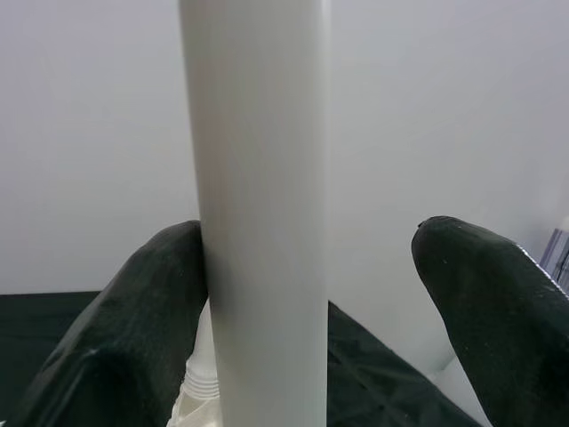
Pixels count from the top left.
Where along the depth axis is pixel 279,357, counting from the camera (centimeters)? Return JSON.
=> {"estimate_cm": 9.2}
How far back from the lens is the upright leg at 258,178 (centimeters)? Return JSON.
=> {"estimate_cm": 7.7}
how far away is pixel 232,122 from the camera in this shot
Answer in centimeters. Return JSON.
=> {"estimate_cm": 7.4}
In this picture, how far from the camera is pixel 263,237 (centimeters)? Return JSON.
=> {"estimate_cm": 8.1}
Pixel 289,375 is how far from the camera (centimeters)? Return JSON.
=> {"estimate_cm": 9.4}
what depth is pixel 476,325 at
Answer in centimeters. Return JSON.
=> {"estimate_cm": 7.3}
